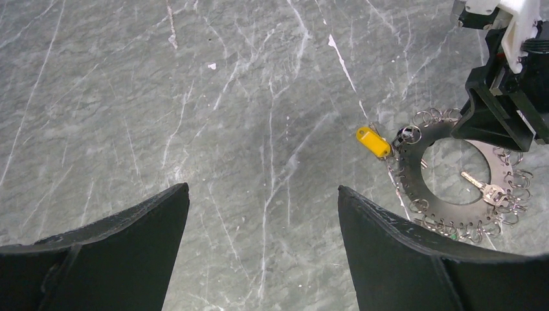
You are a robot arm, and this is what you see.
Query: Moving the gripper left: does that take it away from the silver key at pixel <494, 194>?
Result: yes
Query: Left or right: which way does the yellow key at pixel <368, 137> travel to reach the silver key at pixel <494, 194> in this shot?
Result: right
Query: Up or down in the image: which way must the yellow key at pixel <368, 137> move to reach the silver key at pixel <494, 194>?
Result: down
Query: Does 0.09 metres of forward motion overshoot the yellow key at pixel <368, 137>, in terms of where the gripper's fingertips end up?
Result: no
